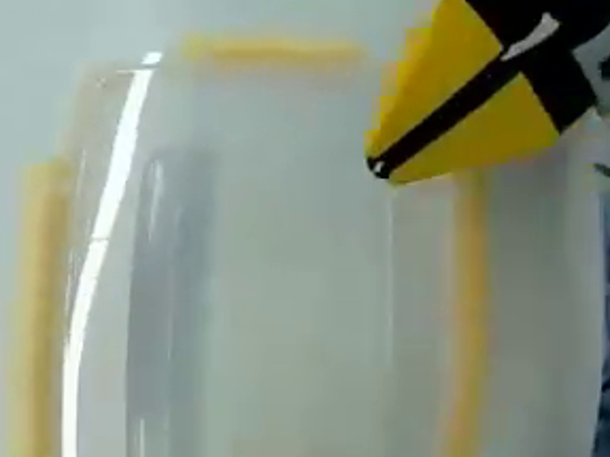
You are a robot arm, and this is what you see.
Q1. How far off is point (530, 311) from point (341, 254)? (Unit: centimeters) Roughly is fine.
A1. 10 cm

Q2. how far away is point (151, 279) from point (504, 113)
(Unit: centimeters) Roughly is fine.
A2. 16 cm

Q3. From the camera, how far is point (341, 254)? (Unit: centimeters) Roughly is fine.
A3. 20 cm

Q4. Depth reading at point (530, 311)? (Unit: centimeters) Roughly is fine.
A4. 20 cm

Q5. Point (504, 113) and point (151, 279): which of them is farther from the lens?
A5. point (151, 279)

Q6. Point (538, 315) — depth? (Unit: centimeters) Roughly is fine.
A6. 20 cm

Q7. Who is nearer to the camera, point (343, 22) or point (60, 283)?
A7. point (60, 283)

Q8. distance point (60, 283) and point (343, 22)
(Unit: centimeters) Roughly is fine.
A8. 20 cm

